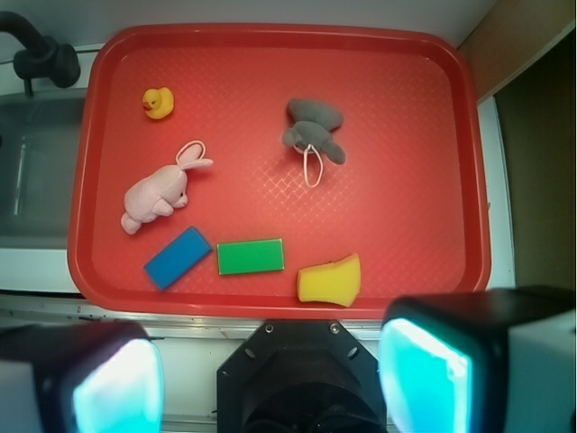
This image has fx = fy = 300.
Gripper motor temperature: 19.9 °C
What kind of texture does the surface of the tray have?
It has a fine, raised crisscross texture.

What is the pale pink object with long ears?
It is a small plush toy that looks like a rabbit.

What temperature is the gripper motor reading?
The gripper motor is reading 19.9 °C.

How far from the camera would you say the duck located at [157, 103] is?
30.1 cm

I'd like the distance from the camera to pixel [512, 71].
25.7 cm

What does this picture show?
A red tray seen from above holds several small items, including soft toys and colored blocks, with parts of a gripper at the bottom edge.

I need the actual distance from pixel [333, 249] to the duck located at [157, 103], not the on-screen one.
23.4 cm

